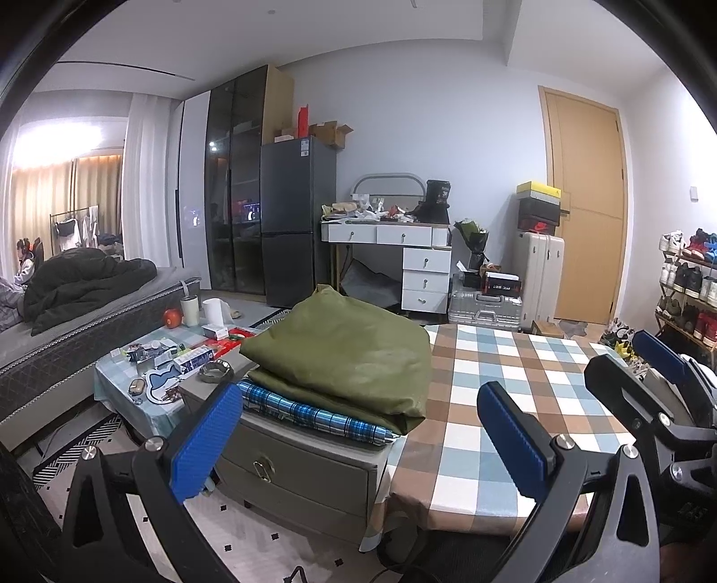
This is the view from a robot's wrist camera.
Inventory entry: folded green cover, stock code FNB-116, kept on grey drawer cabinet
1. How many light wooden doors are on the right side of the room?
There is one light wooden door.
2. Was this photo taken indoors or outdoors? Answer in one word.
Indoors
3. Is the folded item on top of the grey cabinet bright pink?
No, the folded item on top is olive green.
4. need distance the spot at 572,210 to the table at pixel 532,387
Give it in cm. Number only.
207
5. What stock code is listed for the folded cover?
FNB-116
